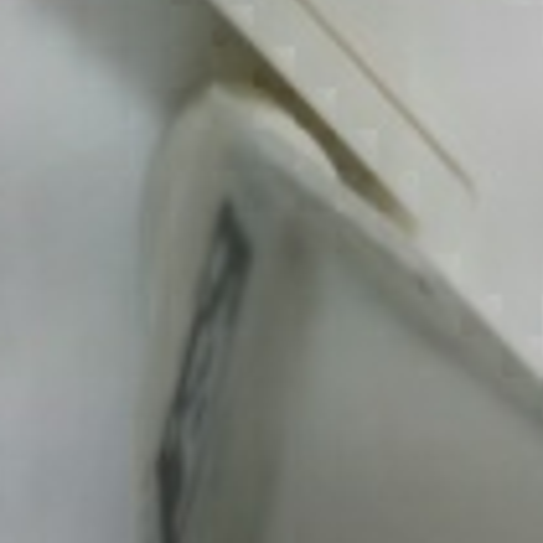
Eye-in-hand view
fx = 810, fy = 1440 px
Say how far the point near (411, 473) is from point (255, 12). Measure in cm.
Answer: 6.3
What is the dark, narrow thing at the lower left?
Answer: It looks like a dark, uneven slit or mark on the pale object, but it's too blurry to say exactly what it is.
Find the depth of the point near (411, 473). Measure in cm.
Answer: 6.8
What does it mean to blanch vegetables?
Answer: Boil briefly, then cool in ice water.
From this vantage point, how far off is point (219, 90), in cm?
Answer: 14.3
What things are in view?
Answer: A blurry pale object with a rounded corner, a straight off-white strip, and plain pale surfaces.
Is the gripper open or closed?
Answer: Can't tell from this view.
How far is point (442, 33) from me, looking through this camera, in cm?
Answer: 12.7
